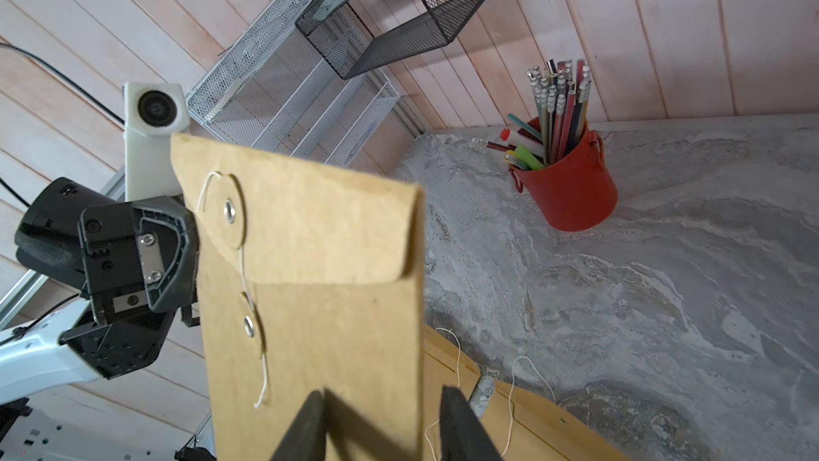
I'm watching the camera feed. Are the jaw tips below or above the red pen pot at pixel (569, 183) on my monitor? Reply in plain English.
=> The jaw tips appear below the red pen pot at pixel (569, 183) in the photo.
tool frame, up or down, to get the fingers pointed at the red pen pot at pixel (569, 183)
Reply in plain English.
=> It's down.
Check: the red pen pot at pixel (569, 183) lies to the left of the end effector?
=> Nope.
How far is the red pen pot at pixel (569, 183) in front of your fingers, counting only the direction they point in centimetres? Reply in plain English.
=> Something like 31.7 cm.
